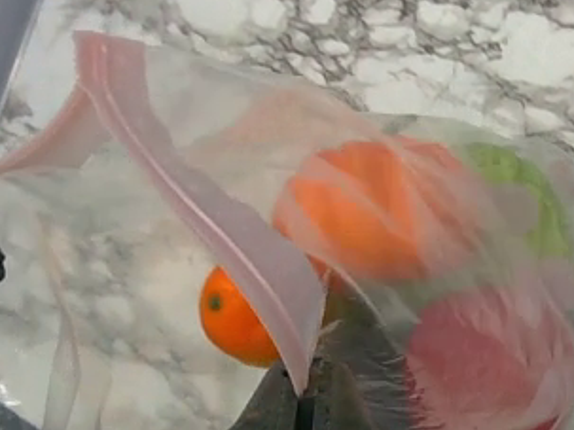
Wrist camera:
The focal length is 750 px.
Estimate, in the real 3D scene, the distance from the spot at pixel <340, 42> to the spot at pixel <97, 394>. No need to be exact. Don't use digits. Thirty-one centimetres.
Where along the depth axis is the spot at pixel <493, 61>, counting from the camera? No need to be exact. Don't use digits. Forty-four centimetres.
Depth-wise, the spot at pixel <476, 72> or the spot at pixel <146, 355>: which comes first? The spot at pixel <476, 72>.
